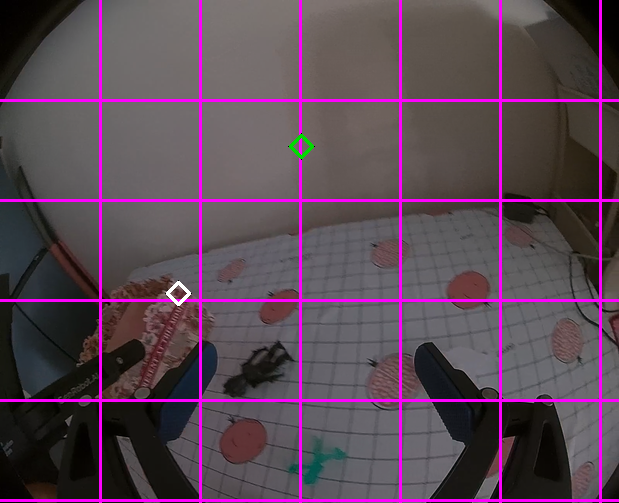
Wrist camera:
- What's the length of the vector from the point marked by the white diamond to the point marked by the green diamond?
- 37.8 cm
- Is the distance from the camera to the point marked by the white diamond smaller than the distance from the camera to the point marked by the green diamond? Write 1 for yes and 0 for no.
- 1
